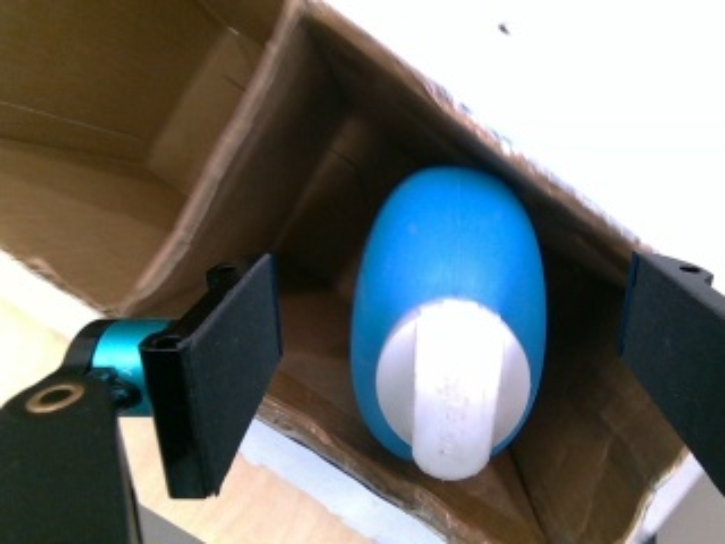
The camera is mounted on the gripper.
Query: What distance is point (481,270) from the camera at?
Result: Approximately 11.4 cm
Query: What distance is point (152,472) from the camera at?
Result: Approximately 33.1 cm
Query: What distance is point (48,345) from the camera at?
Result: Approximately 34.8 cm
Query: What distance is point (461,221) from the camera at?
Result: Approximately 12.3 cm
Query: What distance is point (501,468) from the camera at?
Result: Approximately 19.4 cm
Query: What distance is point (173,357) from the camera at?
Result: Approximately 6.9 cm
